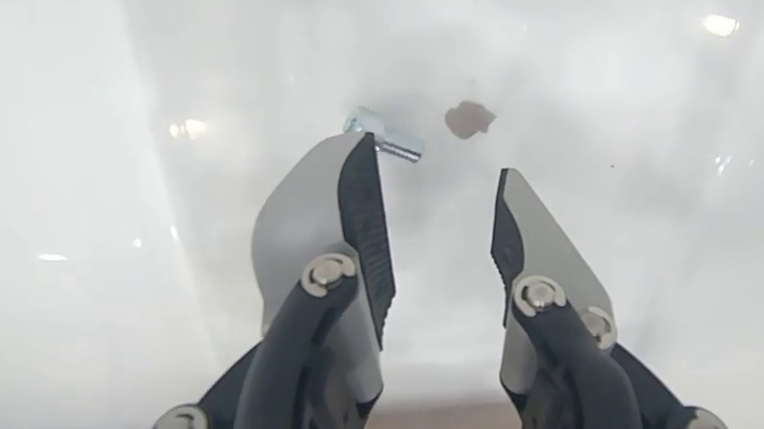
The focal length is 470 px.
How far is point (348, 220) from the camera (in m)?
0.104
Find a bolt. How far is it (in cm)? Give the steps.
Location: (364, 119)
Edge pixels: (349, 115), (421, 156)
Span in pixels = sqrt((421 - 349)**2 + (156 - 115)**2) = 83 px
Physical span ~ 2.4 cm
Distance from the camera = focal length * physical span / span in pixels = 470 * 2.4 / 83 = 13.6 cm
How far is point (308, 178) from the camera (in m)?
0.110
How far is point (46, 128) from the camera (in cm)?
12.0
